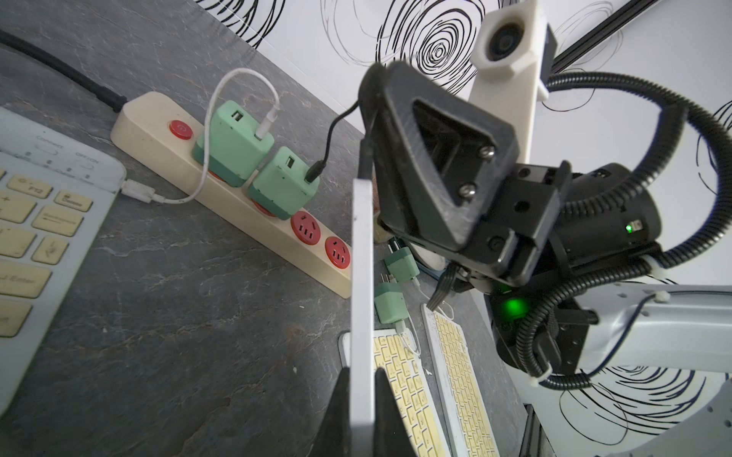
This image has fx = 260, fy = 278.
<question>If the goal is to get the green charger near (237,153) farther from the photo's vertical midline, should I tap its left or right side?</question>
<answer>Right.</answer>
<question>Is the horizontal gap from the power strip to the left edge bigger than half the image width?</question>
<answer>No.</answer>
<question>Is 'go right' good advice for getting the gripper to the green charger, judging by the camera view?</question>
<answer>No.</answer>
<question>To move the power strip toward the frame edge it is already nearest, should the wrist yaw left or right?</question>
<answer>Right.</answer>
